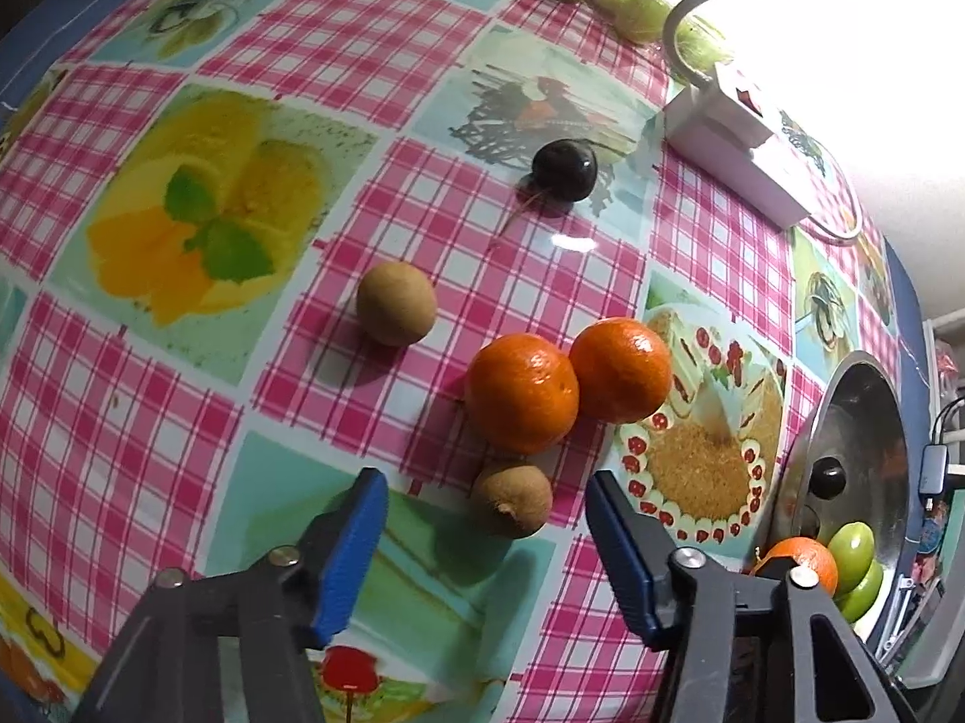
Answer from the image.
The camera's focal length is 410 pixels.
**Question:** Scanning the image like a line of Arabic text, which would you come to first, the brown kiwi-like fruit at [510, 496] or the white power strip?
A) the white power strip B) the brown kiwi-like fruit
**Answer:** A) the white power strip

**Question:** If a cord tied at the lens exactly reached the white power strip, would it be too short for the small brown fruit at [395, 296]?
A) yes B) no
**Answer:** B) no

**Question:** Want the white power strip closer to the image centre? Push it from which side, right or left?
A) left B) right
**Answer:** B) right

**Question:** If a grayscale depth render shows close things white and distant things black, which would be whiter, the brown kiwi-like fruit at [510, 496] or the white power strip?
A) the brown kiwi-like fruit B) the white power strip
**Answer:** A) the brown kiwi-like fruit

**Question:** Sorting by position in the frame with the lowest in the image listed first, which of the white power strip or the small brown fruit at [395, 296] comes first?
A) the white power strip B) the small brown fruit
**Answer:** B) the small brown fruit

